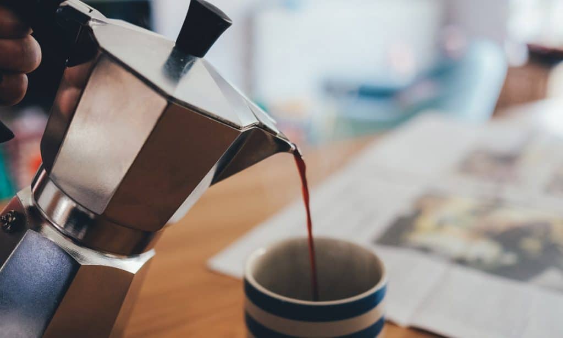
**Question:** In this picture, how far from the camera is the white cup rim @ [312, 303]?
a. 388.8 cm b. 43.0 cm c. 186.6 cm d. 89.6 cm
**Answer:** b

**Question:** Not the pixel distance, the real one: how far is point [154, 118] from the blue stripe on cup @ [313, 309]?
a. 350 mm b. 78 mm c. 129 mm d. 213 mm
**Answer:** c

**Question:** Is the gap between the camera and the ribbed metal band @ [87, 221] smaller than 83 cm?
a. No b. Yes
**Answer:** b

